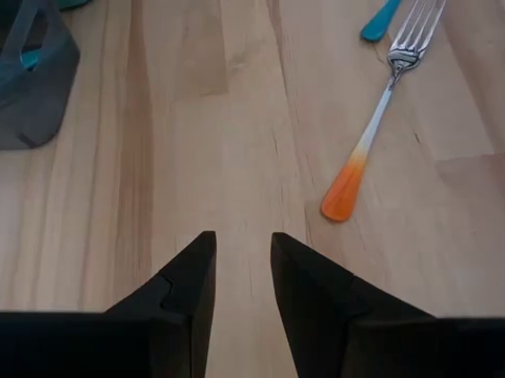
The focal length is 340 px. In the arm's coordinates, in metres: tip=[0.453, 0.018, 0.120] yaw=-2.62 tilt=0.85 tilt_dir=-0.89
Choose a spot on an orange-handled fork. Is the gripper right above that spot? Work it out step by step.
Orange-handled fork: at (363, 158)
Going straight down, the gripper lands at: (269, 310)
Offset right in the picture: about 0.074 m
Offset up in the picture: about 0.101 m
Picture right, in the arm's axes = (cos(yaw), sin(yaw)) = (cos(-2.62), sin(-2.62)) = (-0.867, -0.498)
Picture up, in the arm's axes = (-sin(yaw), cos(yaw)) = (0.498, -0.867)
Move = offset right * picture right + offset up * picture up = 0.074 * (-0.867, -0.498) + 0.101 * (0.498, -0.867) = (-0.014, -0.124) m
Target = tip + move = (0.453, 0.018) + (-0.014, -0.124) = (0.439, -0.106) m
Distance to move = sqrt((-0.014)^2 + (-0.124)^2) = 0.125 m
Lined up (within 0.02 m)? 0.125 >= 0.02, so no
